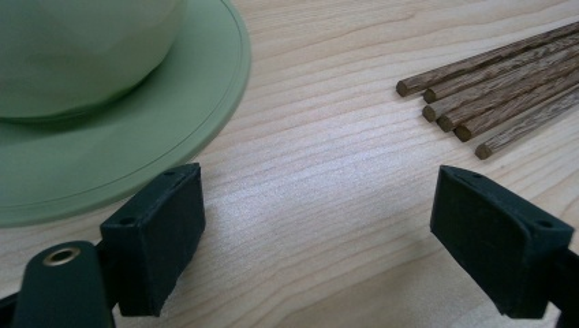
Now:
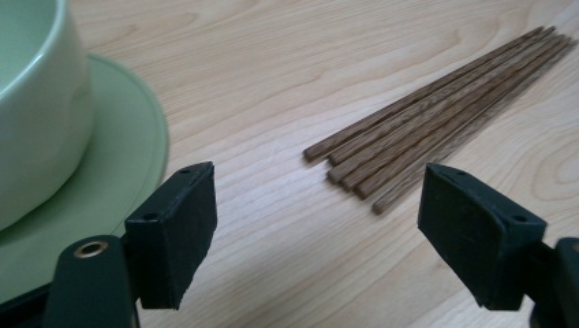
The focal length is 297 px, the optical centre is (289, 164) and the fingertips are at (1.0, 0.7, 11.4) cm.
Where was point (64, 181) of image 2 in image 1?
[148, 72]
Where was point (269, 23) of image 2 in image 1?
out of view
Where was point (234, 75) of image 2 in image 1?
[320, 5]
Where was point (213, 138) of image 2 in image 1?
[297, 61]
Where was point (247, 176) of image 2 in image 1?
[333, 102]
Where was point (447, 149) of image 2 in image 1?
[570, 100]
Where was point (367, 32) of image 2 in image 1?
out of view
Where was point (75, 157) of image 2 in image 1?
[161, 54]
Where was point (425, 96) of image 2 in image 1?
[539, 45]
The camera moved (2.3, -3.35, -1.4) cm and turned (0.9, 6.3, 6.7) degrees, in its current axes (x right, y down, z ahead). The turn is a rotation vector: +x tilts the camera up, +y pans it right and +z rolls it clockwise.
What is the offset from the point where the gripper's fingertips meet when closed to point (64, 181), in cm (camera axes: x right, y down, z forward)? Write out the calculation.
Match in image 1: (148, 72)
Lens distortion: small
Without the rotation = (148, 72) rotated by (-0.9, -6.3, -6.7) degrees = (96, 91)
Disparity in y = 91 - 181 = -90 px
Pixels from centre = 91 - 164 = -73 px
Depth = (focal length * move down - pixels from centre * move ahead) / disparity = (297 * (-3.35) - (-73) * (-1.4)) / (-90) = (-994.95 - 102.2) / (-90) = -1097.15 / (-90) = 12.2 cm
Right of the camera = (x - centre x) * depth / focal length = (64 - 289) * 12.2 / 297 = -9.2 cm
Down from the camera = (y - centre y) * depth / focal length = (181 - 164) * 12.2 / 297 = 0.7 cm
Offset = (right, down, depth) - fingertips = (-9.2, 0.7, 12.2) - (1.0, 0.7, 11.4) = (-10.2, 0.0, 0.8) cm
Between the fingers? no
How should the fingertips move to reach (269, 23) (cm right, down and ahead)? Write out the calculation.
Match in image 1: out of view, so can't triangulate
Depth by eye ~ 21.8 cm
Right of the camera = (x - centre x) * depth / focal length = (269 - 289) * 21.8 / 297 = -1.5 cm
Down from the camera = (y - centre y) * depth / focal length = (23 - 164) * 21.8 / 297 = -10.3 cm
Offset = (right, down, depth) - fingertips = (-1.5, -10.3, 21.8) - (1.0, 0.7, 11.4) = (-2.5, -11.0, 10.4) cm
Between the fingers? no
